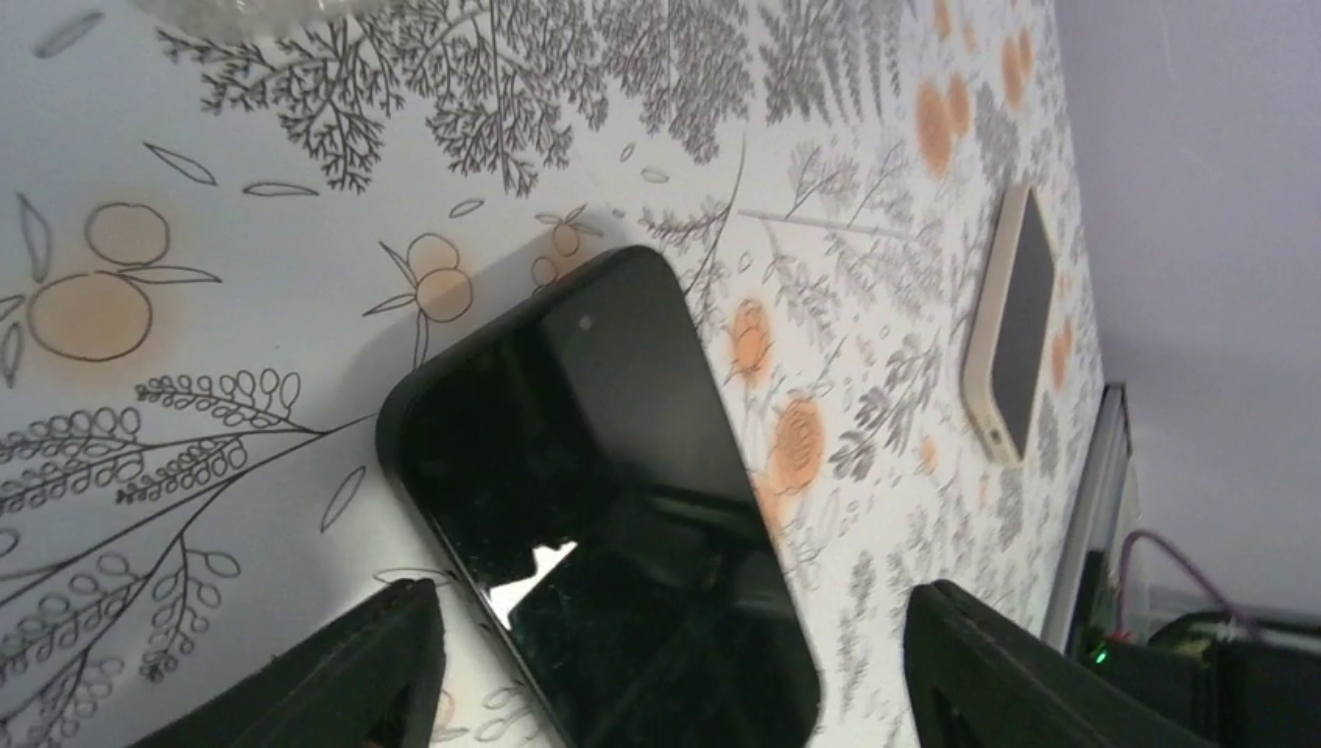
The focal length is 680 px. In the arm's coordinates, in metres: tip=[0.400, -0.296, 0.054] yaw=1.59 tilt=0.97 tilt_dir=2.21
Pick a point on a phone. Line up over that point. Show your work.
Phone: pixel (556, 444)
Going straight down, the gripper lands at: (526, 579)
Offset right in the picture ≈ 0.005 m
Offset up in the picture ≈ 0.024 m
Picture right, in the arm's axes = (cos(yaw), sin(yaw)) = (cos(1.59), sin(1.59)) = (-0.019, 1.000)
Picture up, in the arm's axes = (-sin(yaw), cos(yaw)) = (-1.000, -0.019)
Move = offset right × picture right + offset up × picture up = 0.005 × (-0.019, 1.000) + 0.024 × (-1.000, -0.019) = (-0.024, 0.005) m
Goal = tip + move = (0.400, -0.296) + (-0.024, 0.005) = (0.376, -0.291) m
Distance to move = √((-0.024)² + 0.005²) = 0.025 m
Lined up before the move (within 0.02 m)? 0.025 ≥ 0.02, so no
